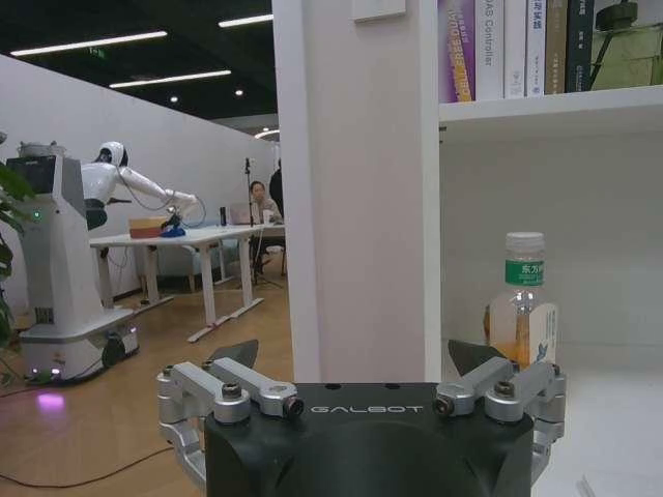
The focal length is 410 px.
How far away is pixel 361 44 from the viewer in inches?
26.33

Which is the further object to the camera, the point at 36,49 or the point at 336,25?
the point at 36,49

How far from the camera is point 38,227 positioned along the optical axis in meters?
2.210

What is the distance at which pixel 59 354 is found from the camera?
2.238 metres

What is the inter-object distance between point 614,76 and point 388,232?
37.1 centimetres

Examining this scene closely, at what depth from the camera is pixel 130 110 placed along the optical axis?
4.706 m

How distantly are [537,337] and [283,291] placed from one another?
406.3 centimetres

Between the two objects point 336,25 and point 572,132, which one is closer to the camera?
point 572,132

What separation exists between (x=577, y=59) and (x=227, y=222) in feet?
15.413

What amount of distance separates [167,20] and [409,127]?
20.942 feet

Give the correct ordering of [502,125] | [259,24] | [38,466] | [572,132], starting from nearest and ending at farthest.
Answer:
[502,125] < [572,132] < [38,466] < [259,24]

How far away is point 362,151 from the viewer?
694mm

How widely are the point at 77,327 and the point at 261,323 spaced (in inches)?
54.31

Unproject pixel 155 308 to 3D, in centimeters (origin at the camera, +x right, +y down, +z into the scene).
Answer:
(-168.7, 52.5, 387.9)

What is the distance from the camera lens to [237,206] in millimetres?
4659

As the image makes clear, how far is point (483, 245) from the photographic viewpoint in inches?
25.82

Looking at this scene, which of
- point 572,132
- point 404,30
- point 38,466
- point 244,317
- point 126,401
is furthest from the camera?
point 244,317

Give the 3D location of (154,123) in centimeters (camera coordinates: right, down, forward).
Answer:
(-223.3, -163.1, 509.7)

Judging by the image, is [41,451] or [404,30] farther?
[41,451]

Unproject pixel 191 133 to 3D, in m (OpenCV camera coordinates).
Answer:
(-2.024, -1.724, 5.815)

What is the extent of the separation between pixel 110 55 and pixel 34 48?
105.4 cm

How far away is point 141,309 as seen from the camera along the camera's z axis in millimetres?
3800

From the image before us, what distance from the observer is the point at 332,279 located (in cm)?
74.2
